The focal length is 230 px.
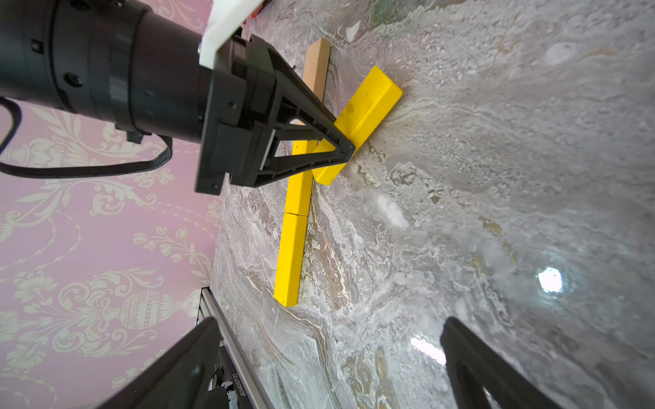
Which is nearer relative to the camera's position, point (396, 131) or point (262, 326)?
point (396, 131)

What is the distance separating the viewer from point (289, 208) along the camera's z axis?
0.845 ft

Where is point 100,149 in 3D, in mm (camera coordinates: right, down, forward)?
(-442, -92, 446)

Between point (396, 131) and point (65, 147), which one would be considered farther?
point (65, 147)

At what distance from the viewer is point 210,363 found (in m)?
0.090

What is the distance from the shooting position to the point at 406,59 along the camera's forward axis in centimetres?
17.7

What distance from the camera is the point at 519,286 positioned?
110 millimetres

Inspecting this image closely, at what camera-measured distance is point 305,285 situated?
24.4 centimetres

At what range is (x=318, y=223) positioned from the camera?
238mm

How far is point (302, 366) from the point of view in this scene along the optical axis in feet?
0.758

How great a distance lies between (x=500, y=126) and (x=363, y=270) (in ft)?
0.414

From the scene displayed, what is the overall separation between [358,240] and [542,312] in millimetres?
116

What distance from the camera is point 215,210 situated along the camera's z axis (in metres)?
0.585

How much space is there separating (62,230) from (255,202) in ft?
1.253

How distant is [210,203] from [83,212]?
0.729 feet

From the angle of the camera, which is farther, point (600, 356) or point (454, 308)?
point (454, 308)

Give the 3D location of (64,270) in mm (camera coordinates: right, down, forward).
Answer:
(-500, 124, 435)

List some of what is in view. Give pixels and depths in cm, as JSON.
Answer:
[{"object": "yellow block", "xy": [292, 254], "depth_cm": 24.5}, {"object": "table", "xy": [496, 177], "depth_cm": 12.2}]
